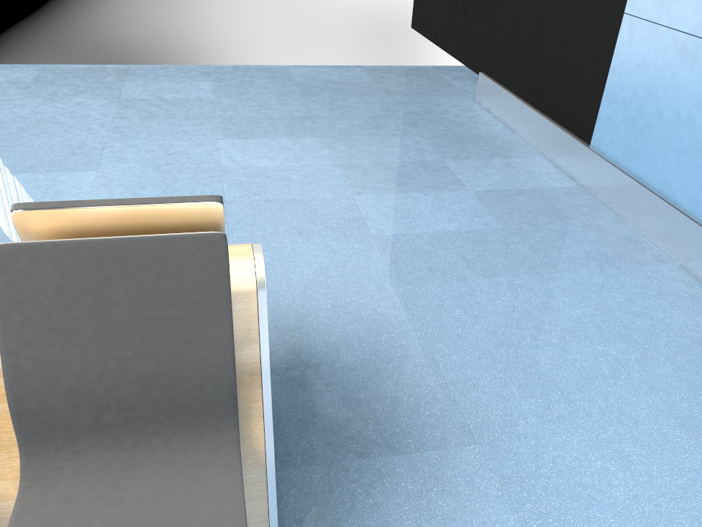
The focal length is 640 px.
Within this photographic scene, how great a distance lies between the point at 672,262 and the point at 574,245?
49cm

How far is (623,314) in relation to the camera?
284 centimetres

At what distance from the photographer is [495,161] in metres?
4.37

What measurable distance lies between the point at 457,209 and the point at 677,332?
1375 millimetres

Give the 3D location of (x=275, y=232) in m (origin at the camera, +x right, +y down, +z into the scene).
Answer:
(-0.39, -0.16, 3.32)

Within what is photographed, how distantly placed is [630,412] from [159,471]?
167 cm

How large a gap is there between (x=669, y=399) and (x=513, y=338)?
2.01ft

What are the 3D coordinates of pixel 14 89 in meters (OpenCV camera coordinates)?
(-2.71, -1.40, 5.16)

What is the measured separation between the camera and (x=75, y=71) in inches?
224

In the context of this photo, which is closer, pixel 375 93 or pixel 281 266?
pixel 281 266

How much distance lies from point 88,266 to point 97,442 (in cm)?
42

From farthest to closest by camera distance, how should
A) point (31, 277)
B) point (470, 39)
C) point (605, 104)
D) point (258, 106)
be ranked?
point (470, 39) → point (258, 106) → point (605, 104) → point (31, 277)

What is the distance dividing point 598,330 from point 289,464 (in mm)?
1481

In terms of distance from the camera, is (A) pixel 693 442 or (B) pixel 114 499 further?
(A) pixel 693 442

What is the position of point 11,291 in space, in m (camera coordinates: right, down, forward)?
(-0.72, 0.06, 1.35)

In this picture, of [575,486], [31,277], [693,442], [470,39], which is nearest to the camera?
[31,277]

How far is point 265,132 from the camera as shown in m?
4.61

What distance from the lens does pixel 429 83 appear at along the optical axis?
19.8 ft

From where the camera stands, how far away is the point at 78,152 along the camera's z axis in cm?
411

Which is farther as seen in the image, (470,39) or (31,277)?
(470,39)

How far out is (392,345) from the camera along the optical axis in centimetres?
256

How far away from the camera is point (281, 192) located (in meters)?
3.75

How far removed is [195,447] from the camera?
1.53 metres
